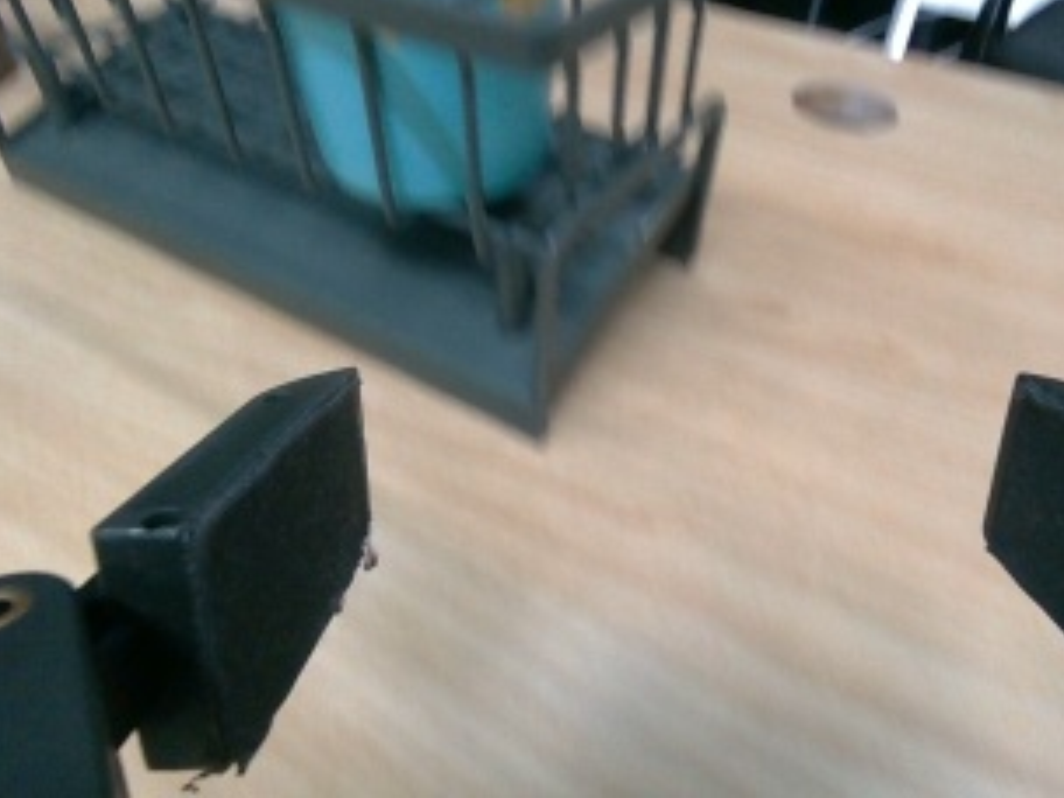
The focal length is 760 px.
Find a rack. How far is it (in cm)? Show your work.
Pixel: (162, 134)
Opposite edges: (61, 196), (705, 196)
Span in pixels = 705 − 61 = 644 px
True span ≈ 21.5 cm
Depth = focal length × true span / span in pixels = 760 × 21.5 / 644 = 25.4 cm
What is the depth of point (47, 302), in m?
0.226
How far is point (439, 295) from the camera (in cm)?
20.8
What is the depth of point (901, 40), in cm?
157.9
